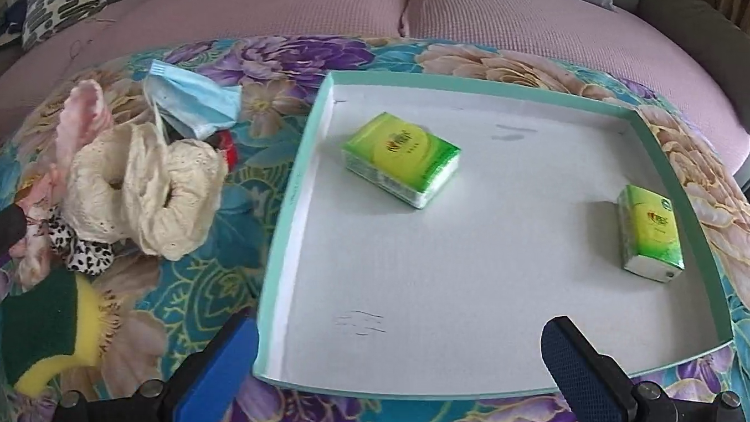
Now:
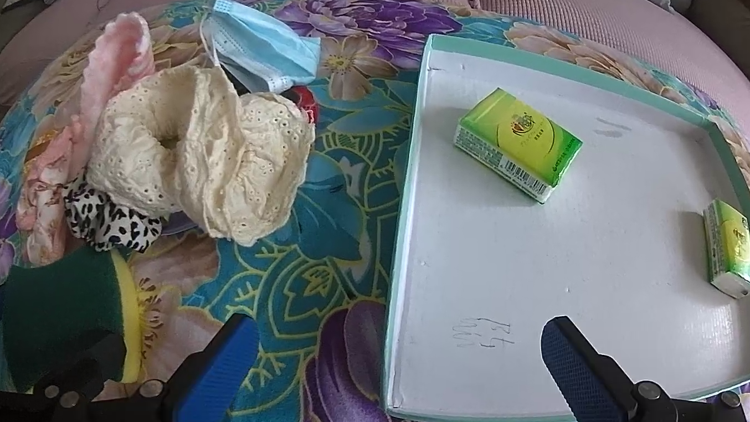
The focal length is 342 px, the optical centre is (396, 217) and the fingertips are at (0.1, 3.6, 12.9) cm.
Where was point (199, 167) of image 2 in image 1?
[134, 203]
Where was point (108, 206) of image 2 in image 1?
[73, 239]
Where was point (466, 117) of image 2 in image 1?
[347, 142]
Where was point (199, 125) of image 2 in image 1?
[132, 172]
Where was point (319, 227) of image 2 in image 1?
[232, 243]
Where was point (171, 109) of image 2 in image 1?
[120, 158]
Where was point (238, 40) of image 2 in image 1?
[174, 95]
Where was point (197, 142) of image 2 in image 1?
[132, 185]
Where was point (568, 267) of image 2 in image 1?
[444, 263]
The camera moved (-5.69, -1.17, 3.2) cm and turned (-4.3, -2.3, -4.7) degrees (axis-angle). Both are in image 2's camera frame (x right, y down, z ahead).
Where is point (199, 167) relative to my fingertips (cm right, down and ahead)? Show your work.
In image 1: (134, 203)
Lens distortion: too large to triangulate
Estimated depth ≈ 12.2 cm
Right of the camera ≈ -8.1 cm
Down from the camera ≈ -2.1 cm
From the fingertips = (right, down, depth) - fingertips = (-8.1, -2.1, 12.2) - (0.1, 3.6, 12.9) = (-8.2, -5.7, -0.7) cm
Would closing now pinch that exact spot? no
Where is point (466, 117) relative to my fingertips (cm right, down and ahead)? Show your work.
In image 1: (347, 142)
Lens distortion: small
With the camera's turn undone = (347, 142) rotated by (4.3, 2.3, 4.7) degrees = (368, 112)
Shift in x = 368 - 466 = -98 px
Pixels from centre = 368 - 396 = -28 px
Depth = (focal length × move right - pixels from centre × move ahead) / shift = (342 × (-5.69) - (-28) × 3.2) / (-98) = (-1945.98 - (-89.6)) / (-98) = -1856.38 / (-98) = 18.9 cm
Right of the camera ≈ 4.0 cm
Down from the camera ≈ -5.8 cm
From the fingertips = (right, down, depth) - fingertips = (4.0, -5.8, 18.9) - (0.1, 3.6, 12.9) = (3.9, -9.4, 6.0) cm
Would closing now pinch that exact spot? no
